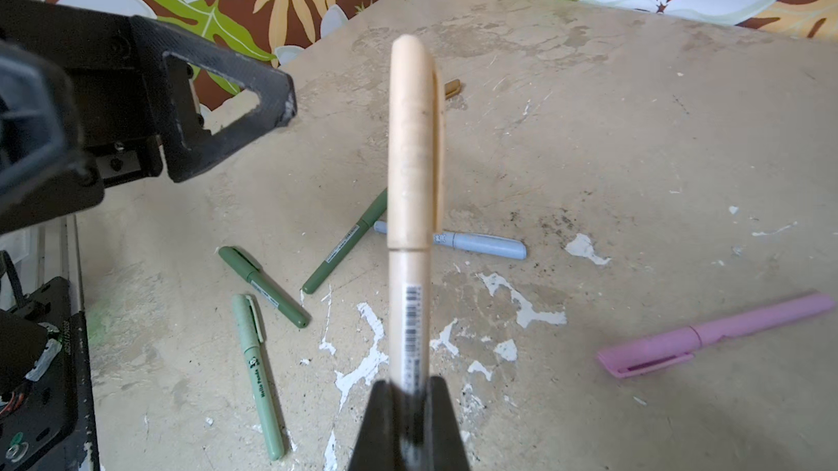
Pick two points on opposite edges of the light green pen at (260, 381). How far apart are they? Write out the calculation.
Actual span: about 12.9 cm
Endpoints: (242, 295), (277, 459)
Span in pixels = sqrt((277 - 242)^2 + (459 - 295)^2) = 168 px
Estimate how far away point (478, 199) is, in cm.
32.7
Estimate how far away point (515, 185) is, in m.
0.325
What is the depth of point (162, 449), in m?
0.264
